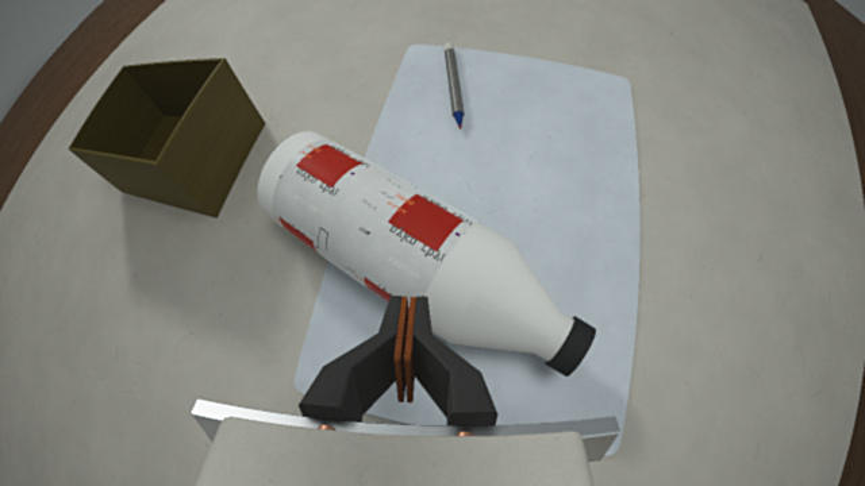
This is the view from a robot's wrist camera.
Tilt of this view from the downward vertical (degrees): 23
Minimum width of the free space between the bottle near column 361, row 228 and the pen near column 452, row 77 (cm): 7.6
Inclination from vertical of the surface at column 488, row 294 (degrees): 62
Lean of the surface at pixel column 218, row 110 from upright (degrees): 0
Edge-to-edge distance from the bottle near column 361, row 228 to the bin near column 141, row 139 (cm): 6.6
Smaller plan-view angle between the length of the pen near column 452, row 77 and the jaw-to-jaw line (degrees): 85
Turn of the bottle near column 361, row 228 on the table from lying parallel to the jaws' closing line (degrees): 33
